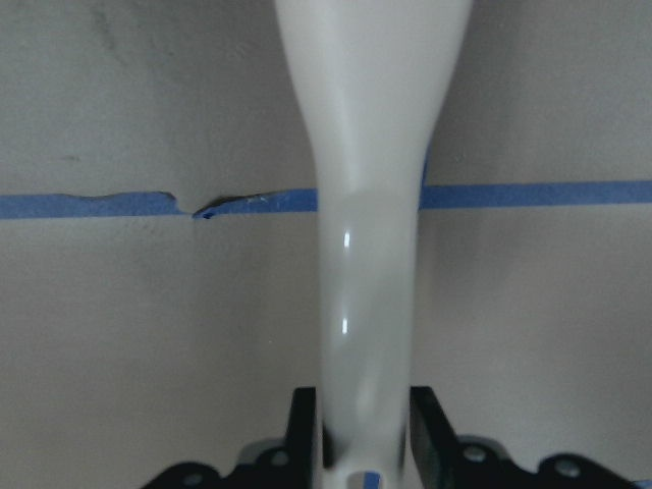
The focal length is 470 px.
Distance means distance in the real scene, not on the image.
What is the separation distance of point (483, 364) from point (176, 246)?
0.509 ft

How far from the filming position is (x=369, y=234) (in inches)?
4.50

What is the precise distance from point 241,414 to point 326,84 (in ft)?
0.645

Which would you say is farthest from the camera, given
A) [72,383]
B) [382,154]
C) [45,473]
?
[45,473]

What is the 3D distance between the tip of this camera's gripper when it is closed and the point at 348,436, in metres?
0.032

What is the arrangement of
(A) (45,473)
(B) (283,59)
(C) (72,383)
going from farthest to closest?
1. (A) (45,473)
2. (C) (72,383)
3. (B) (283,59)

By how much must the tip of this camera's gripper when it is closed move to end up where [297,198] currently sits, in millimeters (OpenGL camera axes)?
(-23, 75, -9)

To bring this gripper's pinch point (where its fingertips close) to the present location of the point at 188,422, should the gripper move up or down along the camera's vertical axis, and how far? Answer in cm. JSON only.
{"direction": "down", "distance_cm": 3.7}

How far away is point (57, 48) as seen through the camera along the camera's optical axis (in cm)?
13.5

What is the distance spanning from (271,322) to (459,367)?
9.7cm

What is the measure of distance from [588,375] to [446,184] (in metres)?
0.147

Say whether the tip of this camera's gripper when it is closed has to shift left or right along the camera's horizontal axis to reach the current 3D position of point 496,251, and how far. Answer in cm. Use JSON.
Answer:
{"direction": "right", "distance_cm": 5.5}

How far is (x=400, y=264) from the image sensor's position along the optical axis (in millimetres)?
118

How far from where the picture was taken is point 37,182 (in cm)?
16.1

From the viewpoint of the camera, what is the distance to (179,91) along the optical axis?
0.144 meters

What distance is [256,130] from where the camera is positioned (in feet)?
0.502

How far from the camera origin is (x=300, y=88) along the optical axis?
11.2 cm

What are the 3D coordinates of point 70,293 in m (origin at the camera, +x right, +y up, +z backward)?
(-0.105, -0.020, -0.193)

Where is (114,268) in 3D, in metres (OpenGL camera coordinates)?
(-0.084, -0.009, -0.186)

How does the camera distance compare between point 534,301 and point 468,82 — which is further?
point 534,301

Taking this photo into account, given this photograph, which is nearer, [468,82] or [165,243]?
[468,82]

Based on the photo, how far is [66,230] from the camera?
0.570 ft

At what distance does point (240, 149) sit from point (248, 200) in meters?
0.020

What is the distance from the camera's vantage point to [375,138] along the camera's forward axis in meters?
0.107

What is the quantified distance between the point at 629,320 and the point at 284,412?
0.174 meters

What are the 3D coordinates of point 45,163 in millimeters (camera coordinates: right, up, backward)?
(-94, 27, -157)

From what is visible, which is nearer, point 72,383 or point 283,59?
point 283,59
